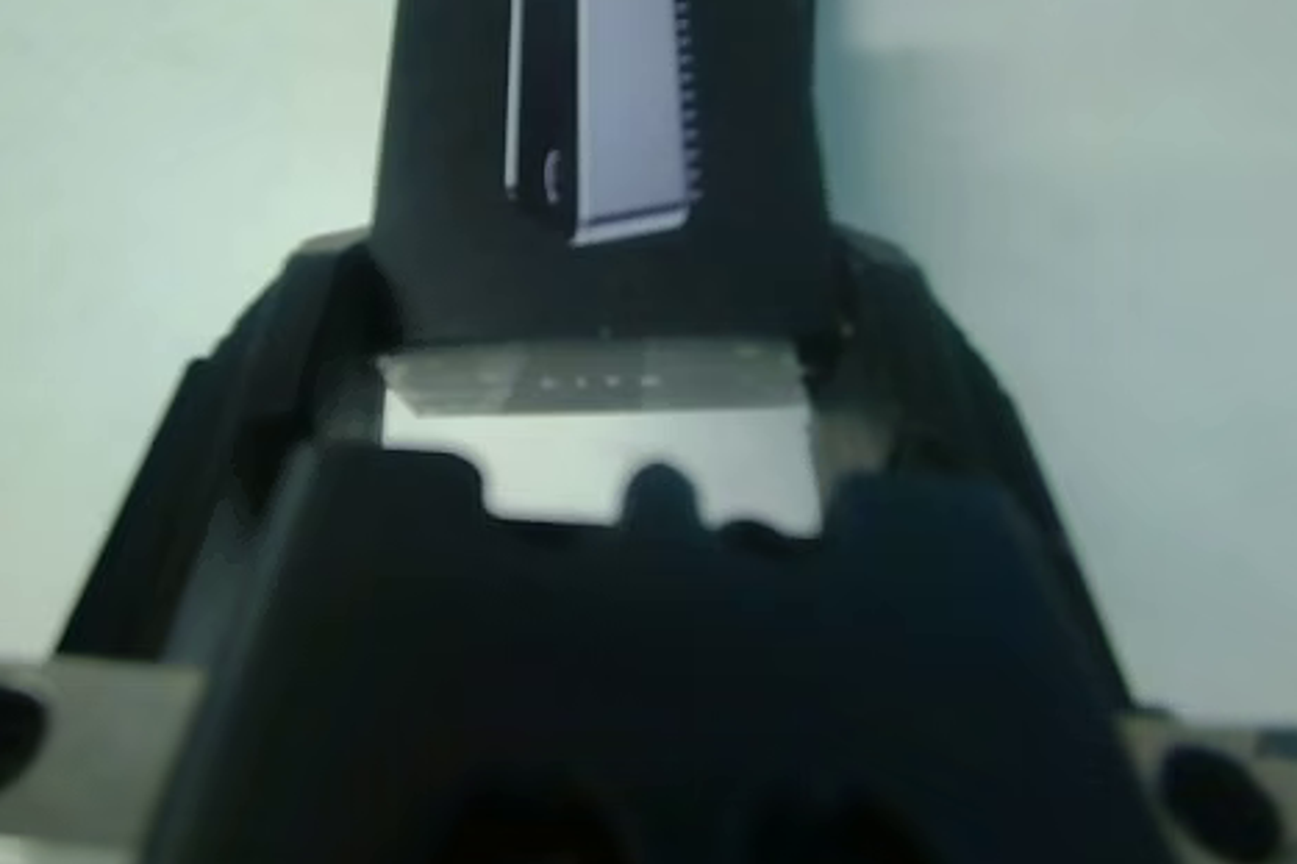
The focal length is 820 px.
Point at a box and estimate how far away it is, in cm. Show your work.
Position in the image: (601, 176)
Edges: (396, 30), (807, 20)
Apparent size = sqrt((807 - 396)**2 + (30 - 20)**2) = 411 px
Actual size ~ 5.6 cm
Depth = focal length * actual size / apparent size = 820 * 5.6 / 411 = 11.2 cm
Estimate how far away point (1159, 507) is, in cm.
16.6
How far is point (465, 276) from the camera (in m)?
0.10
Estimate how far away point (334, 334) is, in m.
0.09
